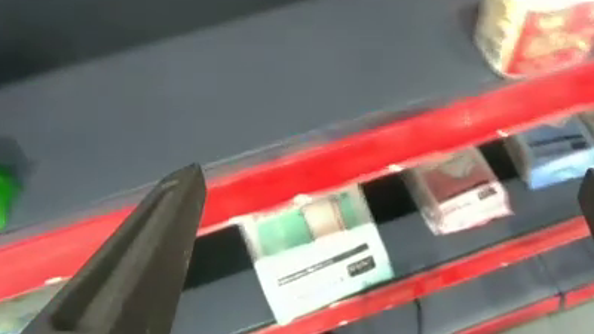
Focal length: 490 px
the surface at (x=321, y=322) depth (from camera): 686 mm
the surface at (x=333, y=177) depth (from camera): 363 mm
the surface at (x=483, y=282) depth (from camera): 1066 mm
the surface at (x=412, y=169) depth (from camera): 750 mm
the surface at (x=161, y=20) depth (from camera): 436 mm
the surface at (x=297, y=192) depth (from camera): 362 mm
